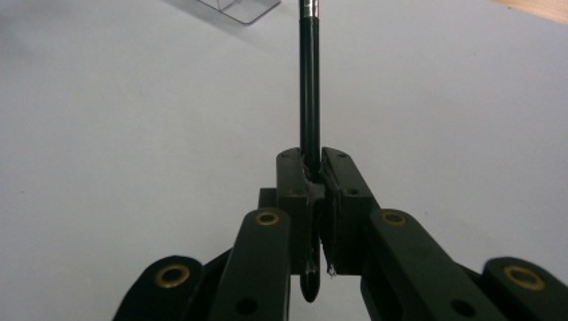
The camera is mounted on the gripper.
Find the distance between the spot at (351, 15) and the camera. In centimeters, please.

31.0 cm

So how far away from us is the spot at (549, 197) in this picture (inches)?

7.8 in

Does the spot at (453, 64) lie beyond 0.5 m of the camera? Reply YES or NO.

NO

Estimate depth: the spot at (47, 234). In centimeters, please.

20.6 cm

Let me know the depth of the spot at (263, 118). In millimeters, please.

248 mm

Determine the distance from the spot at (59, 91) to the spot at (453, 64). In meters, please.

0.372 m

